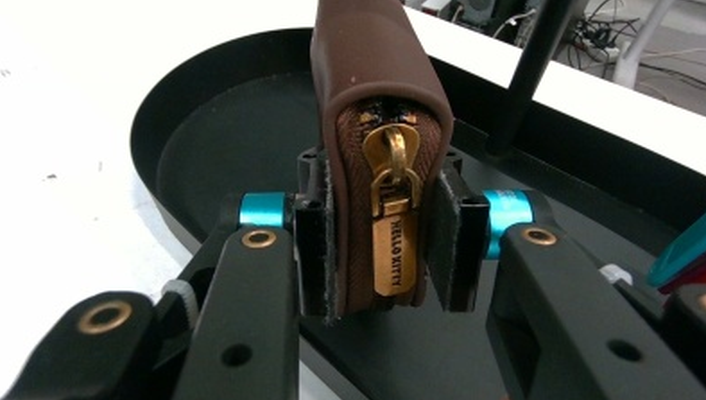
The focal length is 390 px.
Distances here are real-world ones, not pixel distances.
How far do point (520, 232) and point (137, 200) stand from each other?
0.551 ft

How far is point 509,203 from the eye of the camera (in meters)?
0.086

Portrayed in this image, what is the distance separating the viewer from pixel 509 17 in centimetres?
135.8

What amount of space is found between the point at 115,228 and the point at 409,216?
0.138 metres

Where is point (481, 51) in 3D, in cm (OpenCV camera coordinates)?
(10.1, -11.8, 30.9)

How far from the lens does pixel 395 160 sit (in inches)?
3.38

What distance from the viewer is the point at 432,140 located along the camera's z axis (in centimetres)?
9.1

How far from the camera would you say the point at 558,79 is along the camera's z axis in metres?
0.288

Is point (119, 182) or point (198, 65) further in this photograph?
point (198, 65)

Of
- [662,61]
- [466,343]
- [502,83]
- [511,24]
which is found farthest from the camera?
[662,61]

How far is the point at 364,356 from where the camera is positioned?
135 mm

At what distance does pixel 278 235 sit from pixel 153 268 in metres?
0.107

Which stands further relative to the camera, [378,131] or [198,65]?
[198,65]

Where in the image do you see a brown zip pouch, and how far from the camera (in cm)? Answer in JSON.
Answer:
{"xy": [370, 67], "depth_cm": 8.7}

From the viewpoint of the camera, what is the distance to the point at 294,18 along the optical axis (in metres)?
0.303

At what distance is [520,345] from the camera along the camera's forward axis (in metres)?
0.075

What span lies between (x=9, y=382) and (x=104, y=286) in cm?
3.9

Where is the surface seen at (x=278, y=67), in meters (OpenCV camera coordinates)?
(-0.046, -0.081, 0.238)
